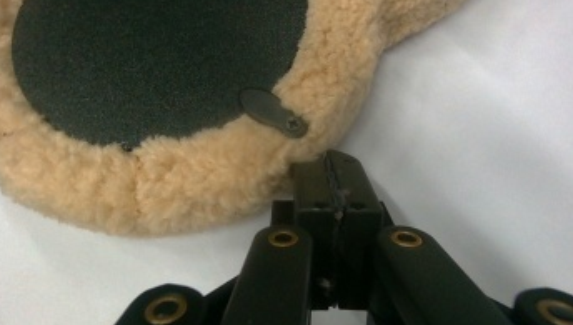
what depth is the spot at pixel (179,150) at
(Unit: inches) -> 4.6 in, roughly.
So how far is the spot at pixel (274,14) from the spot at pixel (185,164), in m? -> approx 0.065 m
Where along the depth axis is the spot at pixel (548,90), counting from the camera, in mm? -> The depth is 142 mm.
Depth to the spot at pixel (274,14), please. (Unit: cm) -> Approximately 13.5 cm.
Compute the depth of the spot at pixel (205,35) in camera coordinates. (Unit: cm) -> That's 13.5 cm.
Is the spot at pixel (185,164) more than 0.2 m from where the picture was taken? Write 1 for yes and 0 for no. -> 0
